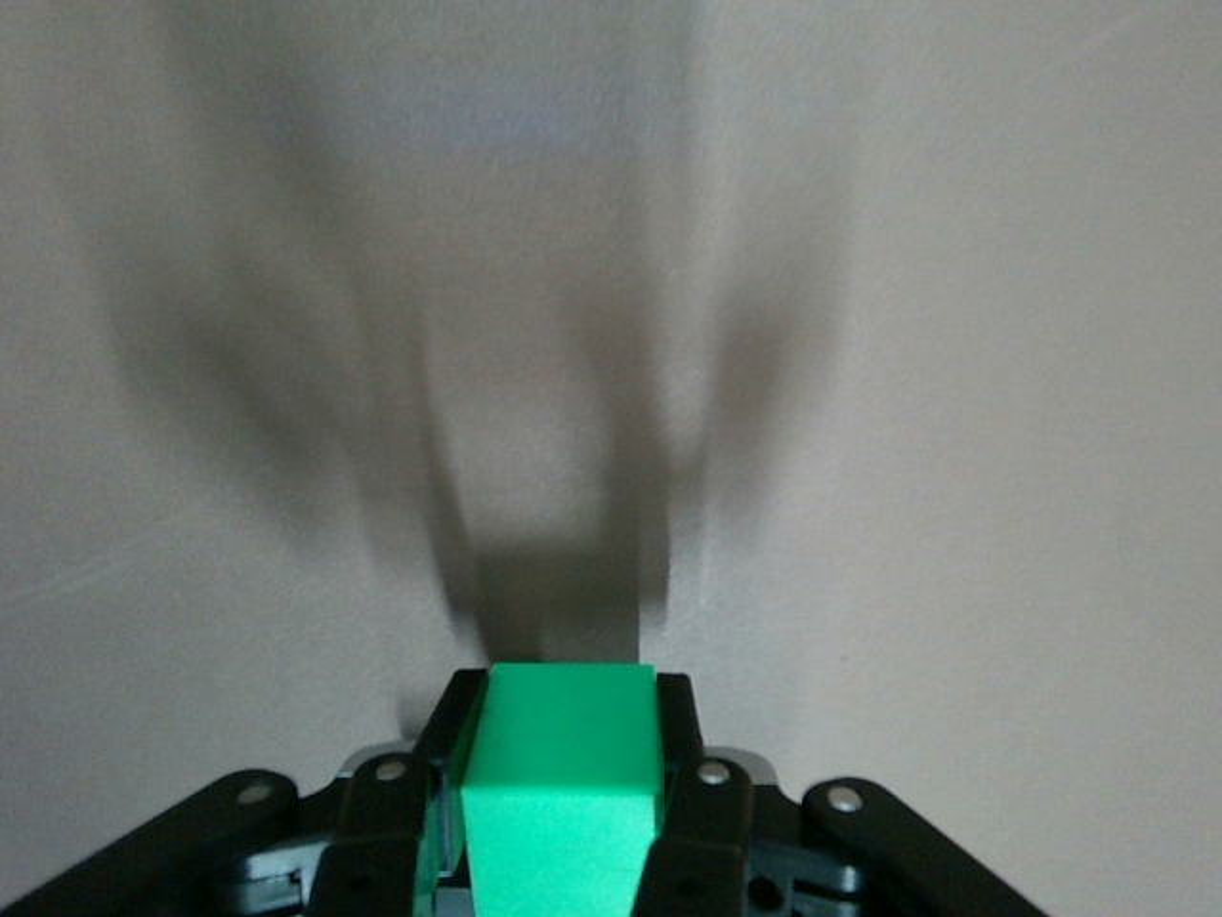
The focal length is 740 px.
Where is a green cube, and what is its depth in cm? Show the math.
Pixel: (562, 784)
Opposite edges: (463, 789), (661, 789)
Apparent size = 661 − 463 = 198 px
Actual size ≈ 3.2 cm
Depth = focal length × actual size / apparent size = 740 × 3.2 / 198 = 12.0 cm
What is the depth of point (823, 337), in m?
0.148
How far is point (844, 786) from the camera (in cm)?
11.1
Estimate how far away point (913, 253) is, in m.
0.142
